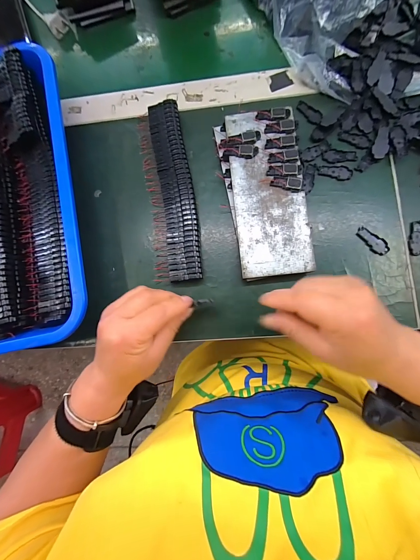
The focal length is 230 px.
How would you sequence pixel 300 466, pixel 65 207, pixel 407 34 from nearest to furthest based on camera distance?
pixel 300 466 → pixel 65 207 → pixel 407 34

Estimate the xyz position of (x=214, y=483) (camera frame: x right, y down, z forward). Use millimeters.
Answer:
(4, 160, 182)

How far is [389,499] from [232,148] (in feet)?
1.120

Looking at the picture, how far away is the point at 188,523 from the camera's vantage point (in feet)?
0.533

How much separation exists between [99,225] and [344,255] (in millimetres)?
299

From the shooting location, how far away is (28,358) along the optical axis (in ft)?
3.649

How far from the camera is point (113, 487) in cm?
18.3

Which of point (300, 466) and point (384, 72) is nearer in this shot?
point (300, 466)

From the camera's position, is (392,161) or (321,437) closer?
(321,437)

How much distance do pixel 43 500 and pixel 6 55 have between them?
0.496 m

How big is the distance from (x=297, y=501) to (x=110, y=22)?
0.612 metres

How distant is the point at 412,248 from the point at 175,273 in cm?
26.8

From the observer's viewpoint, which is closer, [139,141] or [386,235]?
[386,235]

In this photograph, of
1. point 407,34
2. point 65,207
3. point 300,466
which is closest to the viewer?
point 300,466

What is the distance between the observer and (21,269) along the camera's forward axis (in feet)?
0.882

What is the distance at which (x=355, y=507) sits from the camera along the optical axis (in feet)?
0.546

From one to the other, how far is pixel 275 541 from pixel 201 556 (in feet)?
0.168

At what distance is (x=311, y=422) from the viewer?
21.8cm

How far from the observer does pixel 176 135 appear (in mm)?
282

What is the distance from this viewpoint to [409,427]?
0.687ft

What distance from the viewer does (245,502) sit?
17.4 cm

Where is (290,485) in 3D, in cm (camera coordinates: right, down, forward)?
(6.3, 16.2, 18.3)

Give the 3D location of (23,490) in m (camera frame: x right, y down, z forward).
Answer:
(-0.188, 0.212, 0.232)
